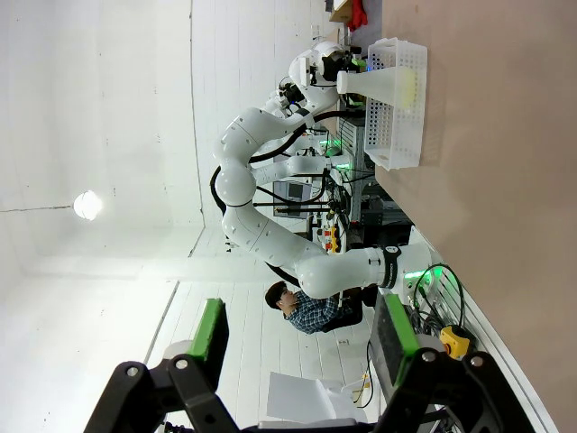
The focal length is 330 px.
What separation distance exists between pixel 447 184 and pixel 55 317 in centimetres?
407.4

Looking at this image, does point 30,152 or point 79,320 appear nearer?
point 79,320

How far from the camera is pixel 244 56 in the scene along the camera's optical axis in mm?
4053

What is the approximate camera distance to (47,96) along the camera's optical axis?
380.1 centimetres

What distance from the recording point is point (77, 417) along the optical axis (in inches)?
76.91

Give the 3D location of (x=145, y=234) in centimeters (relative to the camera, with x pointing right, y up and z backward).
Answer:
(-230.9, -19.4, -488.7)

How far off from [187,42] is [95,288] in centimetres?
349.4

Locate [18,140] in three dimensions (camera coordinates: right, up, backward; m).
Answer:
(-4.395, 1.325, -3.851)

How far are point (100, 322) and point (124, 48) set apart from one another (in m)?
3.663

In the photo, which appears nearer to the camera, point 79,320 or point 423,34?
point 423,34

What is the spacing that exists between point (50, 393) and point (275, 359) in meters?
2.196

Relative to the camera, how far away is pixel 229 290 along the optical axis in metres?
3.746

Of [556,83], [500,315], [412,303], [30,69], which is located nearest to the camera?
[556,83]

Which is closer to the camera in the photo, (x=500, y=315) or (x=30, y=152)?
(x=500, y=315)

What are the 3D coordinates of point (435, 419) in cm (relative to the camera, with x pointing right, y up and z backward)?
(32.0, -43.3, -57.4)

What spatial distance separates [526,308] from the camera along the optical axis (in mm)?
337

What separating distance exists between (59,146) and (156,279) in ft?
9.114

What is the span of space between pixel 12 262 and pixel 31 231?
27.20 inches

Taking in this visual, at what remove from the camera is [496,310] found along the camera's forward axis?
0.404 meters

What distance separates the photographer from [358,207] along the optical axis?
6.684 ft

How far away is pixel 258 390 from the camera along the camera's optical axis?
98.64 inches

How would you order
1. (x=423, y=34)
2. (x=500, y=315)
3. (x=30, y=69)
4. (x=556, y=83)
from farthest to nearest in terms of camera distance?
(x=30, y=69) → (x=423, y=34) → (x=500, y=315) → (x=556, y=83)

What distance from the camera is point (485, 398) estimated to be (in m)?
0.076
